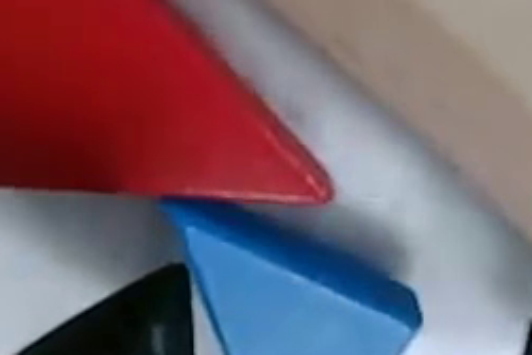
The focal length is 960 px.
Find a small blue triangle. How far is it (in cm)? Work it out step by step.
Position in the image: (296, 324)
Edge pixels: (223, 354), (404, 284)
Apparent span = sqrt((404 - 223)**2 + (354 - 284)**2) = 194 px
Physical span ~ 2.4 cm
Distance = focal length * physical span / apparent span = 960 * 2.4 / 194 = 11.9 cm
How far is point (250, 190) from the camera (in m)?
0.108
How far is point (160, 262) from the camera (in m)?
0.121
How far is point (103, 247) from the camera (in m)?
0.119
